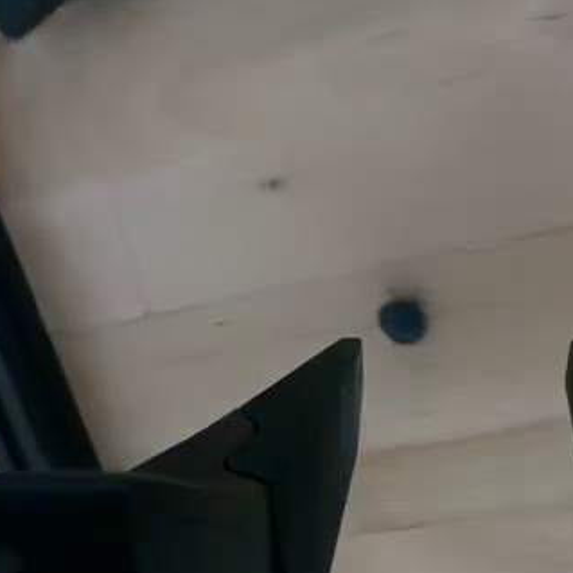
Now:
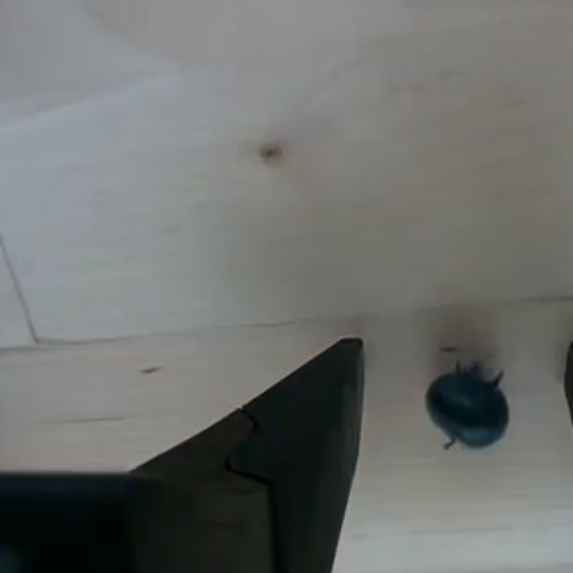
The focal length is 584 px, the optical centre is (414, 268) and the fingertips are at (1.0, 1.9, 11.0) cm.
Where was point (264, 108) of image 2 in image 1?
[269, 161]
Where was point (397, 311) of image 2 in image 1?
[357, 268]
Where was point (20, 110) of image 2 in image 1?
[136, 179]
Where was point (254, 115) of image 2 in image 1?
[264, 166]
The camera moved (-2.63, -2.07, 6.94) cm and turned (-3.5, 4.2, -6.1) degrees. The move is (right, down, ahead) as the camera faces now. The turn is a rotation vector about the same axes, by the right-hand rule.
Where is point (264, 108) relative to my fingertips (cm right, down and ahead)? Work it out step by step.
Match in image 1: (269, 161)
Lens distortion: small
With the camera's turn undone = (269, 161) rotated by (3.5, -4.2, 6.1) degrees = (235, 103)
Shift in x = 235 − 264 = -29 px
Pixels from centre = 235 − 414 = -179 px
Depth = (focal length × move right − pixels from centre × move ahead) / shift = (584 × (-2.63) − (-179) × 6.94) / (-29) = (-1535.92 − (-1242.26)) / (-29) = -293.66 / (-29) = 10.1 cm
Right of the camera = (x − centre x) × depth / focal length = (264 − 414) × 10.1 / 584 = -2.6 cm
Down from the camera = (y − centre y) × depth / focal length = (108 − 268) × 10.1 / 584 = -2.8 cm
Offset = (right, down, depth) − fingertips = (-2.6, -2.8, 10.1) − (1.0, 1.9, 11.0) = (-3.6, -4.7, -0.9) cm
Between the fingers? no
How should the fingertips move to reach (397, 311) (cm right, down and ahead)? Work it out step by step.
Match in image 1: (357, 268)
Lens distortion: small
With the camera's turn undone = (357, 268) rotated by (3.5, -4.2, 6.1) degrees = (316, 224)
Shift in y = 224 − 311 = -87 px
Pixels from centre = 224 − 268 = -44 px
Depth = (focal length × move down − pixels from centre × move ahead) / shift = (584 × (-2.07) − (-44) × 6.94) / (-87) = (-1208.88 − (-305.36)) / (-87) = -903.52 / (-87) = 10.4 cm
Right of the camera = (x − centre x) × depth / focal length = (397 − 414) × 10.4 / 584 = -0.3 cm
Down from the camera = (y − centre y) × depth / focal length = (311 − 268) × 10.4 / 584 = 0.8 cm
Offset = (right, down, depth) − fingertips = (-0.3, 0.8, 10.4) − (1.0, 1.9, 11.0) = (-1.3, -1.1, -0.6) cm
Between the fingers? maybe
